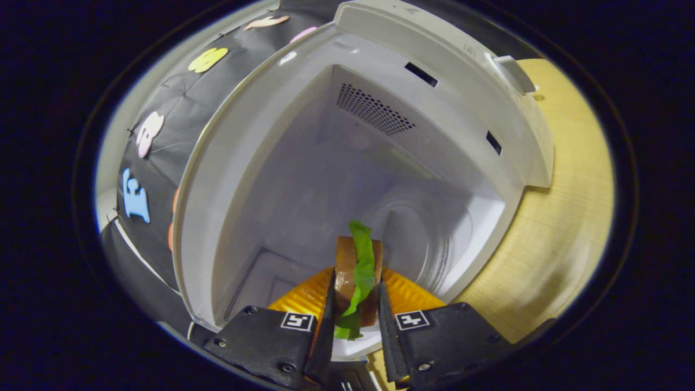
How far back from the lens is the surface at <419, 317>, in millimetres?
57 millimetres
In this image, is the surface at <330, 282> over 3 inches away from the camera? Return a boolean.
True
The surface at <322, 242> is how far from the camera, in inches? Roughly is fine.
15 inches
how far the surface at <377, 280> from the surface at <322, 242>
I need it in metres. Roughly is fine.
0.28 metres
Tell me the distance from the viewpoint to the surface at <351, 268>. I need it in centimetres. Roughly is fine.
11 centimetres
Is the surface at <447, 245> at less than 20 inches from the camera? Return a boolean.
True
